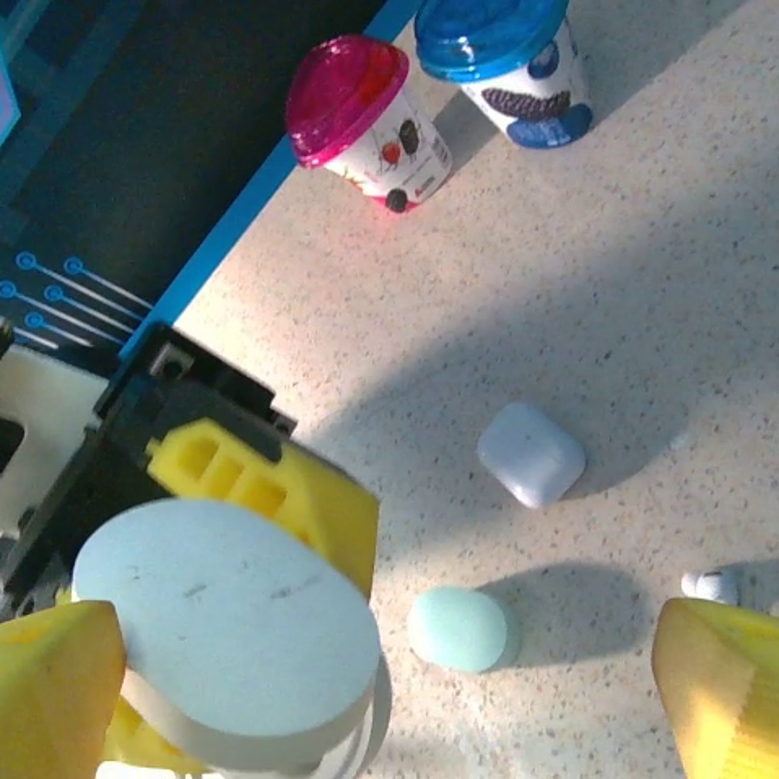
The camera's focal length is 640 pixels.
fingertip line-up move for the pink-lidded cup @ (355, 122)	left 18mm, then up 49mm
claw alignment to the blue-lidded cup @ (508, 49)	right 70mm, then up 90mm
